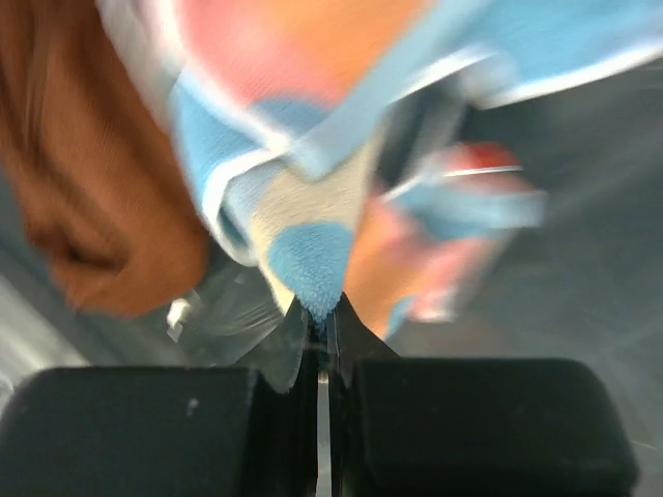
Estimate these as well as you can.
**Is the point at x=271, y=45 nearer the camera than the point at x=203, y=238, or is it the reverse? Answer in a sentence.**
Comparing the point at x=271, y=45 with the point at x=203, y=238, the nearer to the camera is the point at x=271, y=45.

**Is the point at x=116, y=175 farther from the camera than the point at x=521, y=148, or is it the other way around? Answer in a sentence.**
From the camera's viewpoint, the farther of the point at x=116, y=175 and the point at x=521, y=148 is the point at x=521, y=148.

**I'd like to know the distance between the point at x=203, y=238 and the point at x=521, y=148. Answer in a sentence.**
Taking depth into account, the point at x=203, y=238 and the point at x=521, y=148 are 19.0 centimetres apart.

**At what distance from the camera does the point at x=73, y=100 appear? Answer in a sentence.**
From where the picture was taken, the point at x=73, y=100 is about 17.7 centimetres away.

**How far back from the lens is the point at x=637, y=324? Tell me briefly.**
The point at x=637, y=324 is at a depth of 26.2 centimetres.

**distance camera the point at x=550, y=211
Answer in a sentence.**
The z-distance from the camera to the point at x=550, y=211 is 24.1 centimetres.

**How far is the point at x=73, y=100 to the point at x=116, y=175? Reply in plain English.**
Straight-line distance, the point at x=73, y=100 to the point at x=116, y=175: 3.6 centimetres.

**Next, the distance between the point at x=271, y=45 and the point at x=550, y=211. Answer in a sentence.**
The 3D distance between the point at x=271, y=45 and the point at x=550, y=211 comes to 19.0 centimetres.

